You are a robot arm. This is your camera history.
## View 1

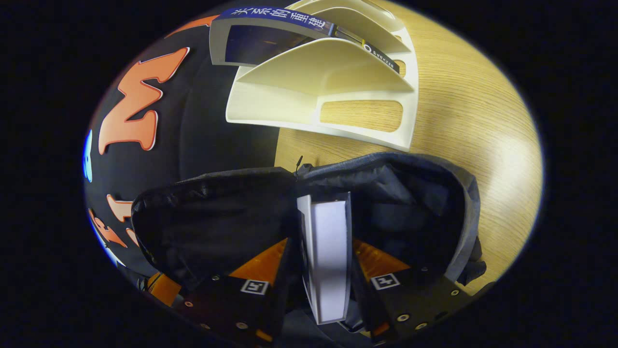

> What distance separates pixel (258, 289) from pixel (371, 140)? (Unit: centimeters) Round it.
13 centimetres
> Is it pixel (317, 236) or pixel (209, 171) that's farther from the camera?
Pixel (209, 171)
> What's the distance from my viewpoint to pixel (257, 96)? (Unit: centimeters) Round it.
24 centimetres
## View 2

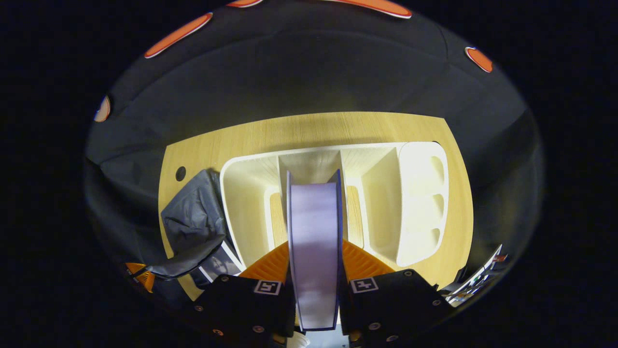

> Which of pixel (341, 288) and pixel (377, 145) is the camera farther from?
Pixel (377, 145)
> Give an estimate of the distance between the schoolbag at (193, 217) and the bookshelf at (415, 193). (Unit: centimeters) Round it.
48 centimetres
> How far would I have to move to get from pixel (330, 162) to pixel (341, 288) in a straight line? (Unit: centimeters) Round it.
19 centimetres
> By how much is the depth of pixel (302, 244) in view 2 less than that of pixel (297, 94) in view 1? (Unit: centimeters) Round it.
17 centimetres
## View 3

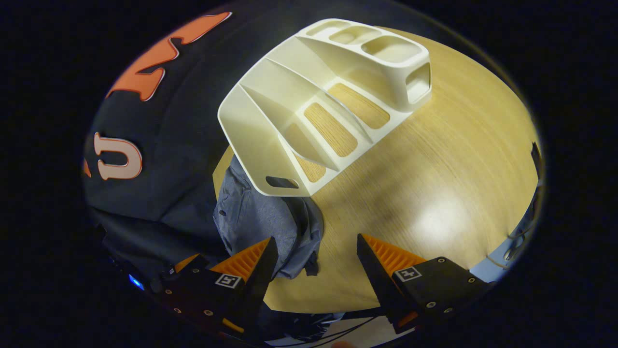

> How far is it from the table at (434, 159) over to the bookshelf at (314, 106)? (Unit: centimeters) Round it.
30 centimetres
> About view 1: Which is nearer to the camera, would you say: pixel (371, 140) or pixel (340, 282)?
Pixel (340, 282)
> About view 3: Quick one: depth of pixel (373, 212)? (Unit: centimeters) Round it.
25 centimetres
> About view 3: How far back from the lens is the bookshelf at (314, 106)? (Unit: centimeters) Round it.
35 centimetres
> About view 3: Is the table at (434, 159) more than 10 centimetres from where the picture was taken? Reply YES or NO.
YES
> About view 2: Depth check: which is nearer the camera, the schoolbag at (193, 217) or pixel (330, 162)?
Pixel (330, 162)
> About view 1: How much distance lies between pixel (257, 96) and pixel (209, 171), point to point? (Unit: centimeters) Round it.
32 centimetres
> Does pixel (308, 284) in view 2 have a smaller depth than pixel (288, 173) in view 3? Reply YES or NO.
YES
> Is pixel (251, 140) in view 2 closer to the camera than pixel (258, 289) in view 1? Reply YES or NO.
NO
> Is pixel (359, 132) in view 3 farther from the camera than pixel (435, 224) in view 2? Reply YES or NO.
YES
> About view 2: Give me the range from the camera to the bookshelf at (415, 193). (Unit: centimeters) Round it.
19 centimetres
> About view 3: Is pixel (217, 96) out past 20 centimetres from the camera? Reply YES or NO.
YES
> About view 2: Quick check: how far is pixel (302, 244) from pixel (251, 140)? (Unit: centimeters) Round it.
38 centimetres
